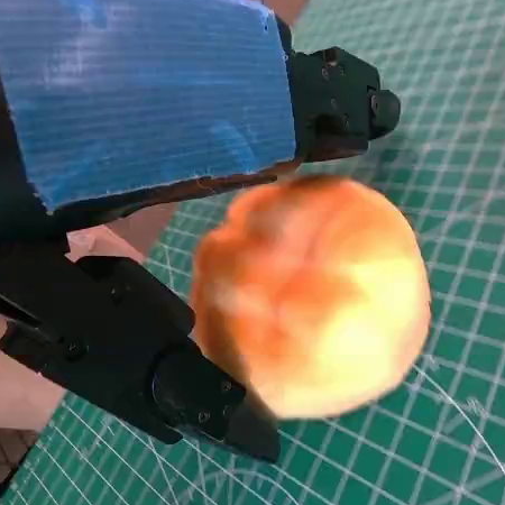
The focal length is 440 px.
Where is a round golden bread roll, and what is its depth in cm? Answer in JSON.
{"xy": [312, 296], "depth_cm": 11.2}
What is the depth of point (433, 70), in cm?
18.9
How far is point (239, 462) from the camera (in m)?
0.142
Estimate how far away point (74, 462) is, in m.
0.182
